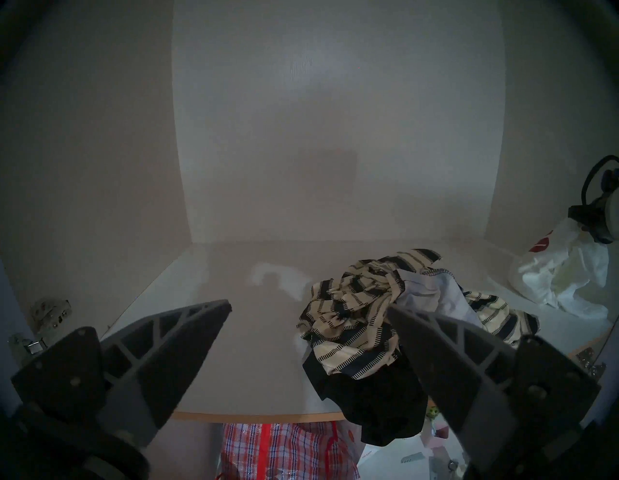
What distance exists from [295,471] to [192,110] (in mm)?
1129

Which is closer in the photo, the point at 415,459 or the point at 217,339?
the point at 217,339

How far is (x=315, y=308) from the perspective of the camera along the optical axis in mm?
318

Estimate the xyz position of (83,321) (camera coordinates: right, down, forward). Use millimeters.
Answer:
(-337, 123, 287)

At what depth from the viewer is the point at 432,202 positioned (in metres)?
0.700

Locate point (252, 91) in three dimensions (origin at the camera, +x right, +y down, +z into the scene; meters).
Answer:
(-0.140, -0.374, 0.565)

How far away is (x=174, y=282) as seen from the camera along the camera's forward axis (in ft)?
1.615

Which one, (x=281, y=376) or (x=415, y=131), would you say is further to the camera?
(x=415, y=131)

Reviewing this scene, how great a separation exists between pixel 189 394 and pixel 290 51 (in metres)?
0.719

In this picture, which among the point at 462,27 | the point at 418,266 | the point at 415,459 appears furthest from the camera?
the point at 415,459

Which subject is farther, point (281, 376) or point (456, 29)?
point (456, 29)

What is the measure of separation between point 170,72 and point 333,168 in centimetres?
49.7

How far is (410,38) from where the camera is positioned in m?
0.530

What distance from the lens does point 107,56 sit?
0.968 ft

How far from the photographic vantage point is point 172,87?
1.786ft

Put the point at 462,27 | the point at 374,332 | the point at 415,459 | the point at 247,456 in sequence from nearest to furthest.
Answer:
the point at 374,332 → the point at 462,27 → the point at 247,456 → the point at 415,459

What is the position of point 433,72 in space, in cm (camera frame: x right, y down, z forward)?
(34.3, -45.4, 56.5)

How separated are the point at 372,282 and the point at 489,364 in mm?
273

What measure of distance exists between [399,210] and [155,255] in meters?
0.668

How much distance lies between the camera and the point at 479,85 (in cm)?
57.6

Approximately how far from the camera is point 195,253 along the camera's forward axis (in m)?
0.641

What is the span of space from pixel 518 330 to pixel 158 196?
2.368ft

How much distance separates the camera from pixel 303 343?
13.13 inches
